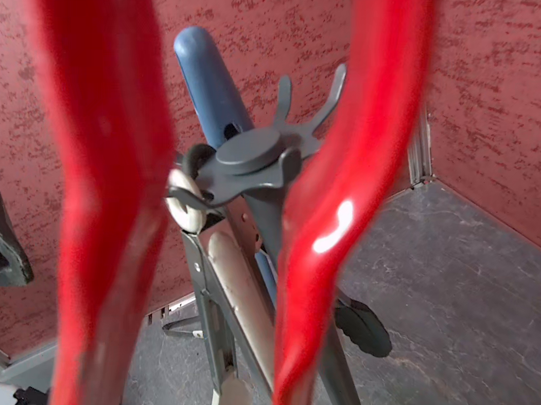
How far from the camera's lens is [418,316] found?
19.92 inches

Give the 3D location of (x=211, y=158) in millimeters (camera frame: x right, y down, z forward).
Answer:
(-24, -16, 144)

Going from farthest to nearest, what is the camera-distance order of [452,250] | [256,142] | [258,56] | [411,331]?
[258,56] → [452,250] → [411,331] → [256,142]

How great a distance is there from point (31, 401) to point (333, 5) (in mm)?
720

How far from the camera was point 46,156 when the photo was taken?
61.3 cm

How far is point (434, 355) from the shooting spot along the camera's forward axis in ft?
1.48

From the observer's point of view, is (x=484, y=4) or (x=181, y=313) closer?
(x=484, y=4)

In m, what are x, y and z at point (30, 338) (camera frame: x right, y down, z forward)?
(-0.532, 0.285, 0.758)

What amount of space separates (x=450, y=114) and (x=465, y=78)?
0.08 metres

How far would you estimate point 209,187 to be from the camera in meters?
0.13

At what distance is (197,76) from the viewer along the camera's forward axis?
145 mm

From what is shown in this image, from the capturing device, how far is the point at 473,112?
1.945 ft

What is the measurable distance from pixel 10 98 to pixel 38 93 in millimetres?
41

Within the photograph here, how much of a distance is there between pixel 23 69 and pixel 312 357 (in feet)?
2.18

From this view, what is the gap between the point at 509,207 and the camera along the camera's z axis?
588mm

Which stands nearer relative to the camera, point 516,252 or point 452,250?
point 516,252

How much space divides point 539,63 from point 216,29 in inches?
18.24

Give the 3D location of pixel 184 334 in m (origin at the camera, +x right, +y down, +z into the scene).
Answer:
(-0.163, 0.236, 0.642)

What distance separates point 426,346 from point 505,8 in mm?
430

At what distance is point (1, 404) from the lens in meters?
0.42

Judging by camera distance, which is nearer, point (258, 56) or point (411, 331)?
point (411, 331)

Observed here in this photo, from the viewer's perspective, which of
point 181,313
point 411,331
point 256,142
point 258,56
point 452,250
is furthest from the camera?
point 181,313

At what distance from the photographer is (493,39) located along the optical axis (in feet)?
1.64
